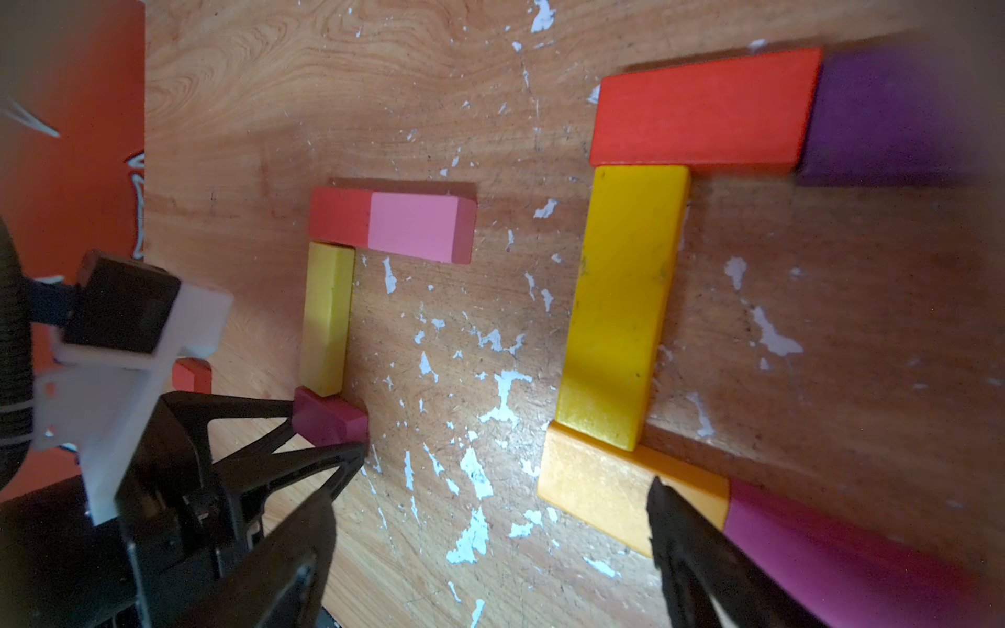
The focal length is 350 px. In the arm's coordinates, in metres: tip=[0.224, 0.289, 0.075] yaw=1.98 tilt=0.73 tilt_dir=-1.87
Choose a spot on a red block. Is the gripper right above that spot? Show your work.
Red block: pixel (338, 214)
Spot straight below the gripper: (563, 448)
Gap right in the image ~ -0.138 m
Gap up in the image ~ 0.098 m
Image right, in the arm's axes = (cos(yaw), sin(yaw)) = (cos(1.98), sin(1.98)) = (-0.398, 0.917)
Image up, in the arm's axes = (-sin(yaw), cos(yaw)) = (-0.917, -0.398)
Move = gap right * image right + gap up * image up = -0.138 * (-0.398, 0.917) + 0.098 * (-0.917, -0.398) = (-0.035, -0.166) m
Target = tip + move = (0.224, 0.289) + (-0.035, -0.166) = (0.189, 0.123) m
Length of the move = sqrt((-0.035)**2 + (-0.166)**2) = 0.170 m
Lined up (within 0.02 m)? 0.170 >= 0.02, so no
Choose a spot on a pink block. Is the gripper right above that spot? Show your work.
Pink block: pixel (419, 226)
Spot straight below the gripper: (563, 448)
Gap right in the image ~ -0.074 m
Gap up in the image ~ 0.086 m
Image right, in the arm's axes = (cos(yaw), sin(yaw)) = (cos(1.98), sin(1.98)) = (-0.398, 0.917)
Image up, in the arm's axes = (-sin(yaw), cos(yaw)) = (-0.917, -0.398)
Move = gap right * image right + gap up * image up = -0.074 * (-0.398, 0.917) + 0.086 * (-0.917, -0.398) = (-0.049, -0.102) m
Target = tip + move = (0.224, 0.289) + (-0.049, -0.102) = (0.175, 0.187) m
Length of the move = sqrt((-0.049)**2 + (-0.102)**2) = 0.113 m
Lined up (within 0.02 m)? 0.113 >= 0.02, so no
